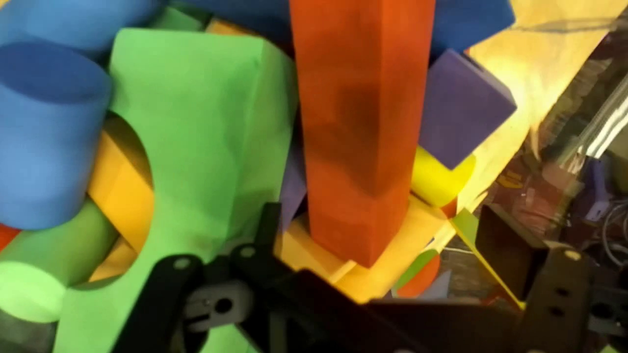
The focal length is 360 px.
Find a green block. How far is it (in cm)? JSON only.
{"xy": [51, 258], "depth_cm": 15.3}
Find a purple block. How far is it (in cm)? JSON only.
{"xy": [469, 104], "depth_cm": 17.3}
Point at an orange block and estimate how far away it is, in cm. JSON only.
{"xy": [363, 38], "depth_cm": 11.8}
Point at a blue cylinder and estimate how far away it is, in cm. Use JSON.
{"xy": [79, 25], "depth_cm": 14.6}
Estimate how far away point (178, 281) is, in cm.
9.7
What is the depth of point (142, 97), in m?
0.14
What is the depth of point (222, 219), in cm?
13.8
